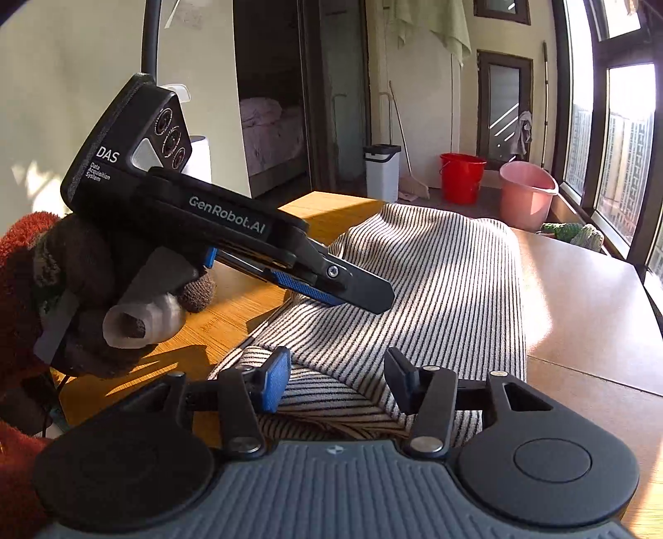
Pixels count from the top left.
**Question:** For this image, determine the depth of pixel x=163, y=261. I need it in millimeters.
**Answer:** Roughly 140 mm.

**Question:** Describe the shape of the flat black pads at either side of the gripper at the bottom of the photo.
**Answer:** Round, like flat discs

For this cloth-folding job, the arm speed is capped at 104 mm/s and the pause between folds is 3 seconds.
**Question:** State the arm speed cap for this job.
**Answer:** The arm speed is capped at 104 mm/s.

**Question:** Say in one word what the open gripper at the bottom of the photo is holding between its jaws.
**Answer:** Nothing

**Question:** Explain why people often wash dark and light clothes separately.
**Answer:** Dye from dark clothes can run and stain the light ones.

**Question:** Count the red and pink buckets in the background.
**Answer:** There are two buckets.

